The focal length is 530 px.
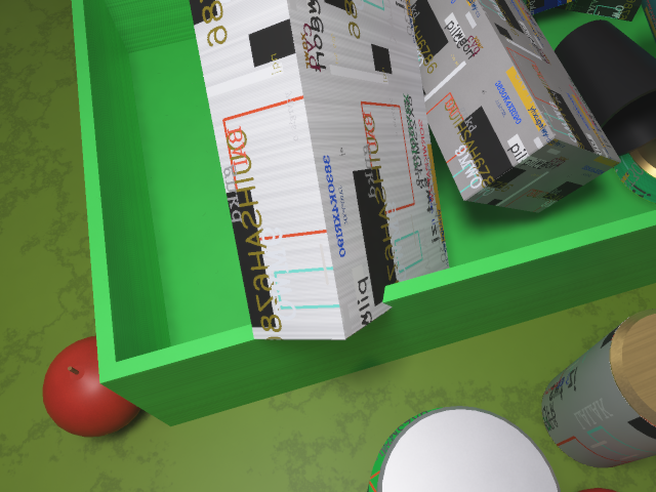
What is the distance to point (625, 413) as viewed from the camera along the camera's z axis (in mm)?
266

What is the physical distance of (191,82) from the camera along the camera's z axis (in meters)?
0.537

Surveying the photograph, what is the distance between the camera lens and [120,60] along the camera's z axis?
50.8 cm

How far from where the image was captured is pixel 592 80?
396 millimetres

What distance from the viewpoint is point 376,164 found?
0.296m

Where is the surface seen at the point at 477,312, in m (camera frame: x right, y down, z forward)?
(0.098, 0.043, 0.349)

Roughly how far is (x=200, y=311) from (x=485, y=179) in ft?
0.767

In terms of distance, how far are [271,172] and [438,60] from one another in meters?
0.177

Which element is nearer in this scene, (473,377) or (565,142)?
(565,142)

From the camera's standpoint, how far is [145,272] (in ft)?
1.269

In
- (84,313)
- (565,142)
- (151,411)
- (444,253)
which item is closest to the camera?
(565,142)

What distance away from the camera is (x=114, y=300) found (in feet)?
0.991

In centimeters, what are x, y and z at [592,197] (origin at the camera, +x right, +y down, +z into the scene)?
(22.4, -4.1, 45.1)

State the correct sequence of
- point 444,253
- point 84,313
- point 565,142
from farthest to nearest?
1. point 84,313
2. point 444,253
3. point 565,142

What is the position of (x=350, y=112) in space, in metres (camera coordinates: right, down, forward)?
(0.011, -0.069, 0.275)

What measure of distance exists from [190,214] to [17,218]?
15.5cm

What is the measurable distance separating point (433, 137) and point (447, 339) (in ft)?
0.644

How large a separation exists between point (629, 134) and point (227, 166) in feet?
1.121

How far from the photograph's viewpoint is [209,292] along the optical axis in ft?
1.390

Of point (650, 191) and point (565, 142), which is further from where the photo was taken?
point (650, 191)

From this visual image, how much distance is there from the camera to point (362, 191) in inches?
10.98

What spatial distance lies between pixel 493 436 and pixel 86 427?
248 mm

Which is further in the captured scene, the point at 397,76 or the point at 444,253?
the point at 444,253
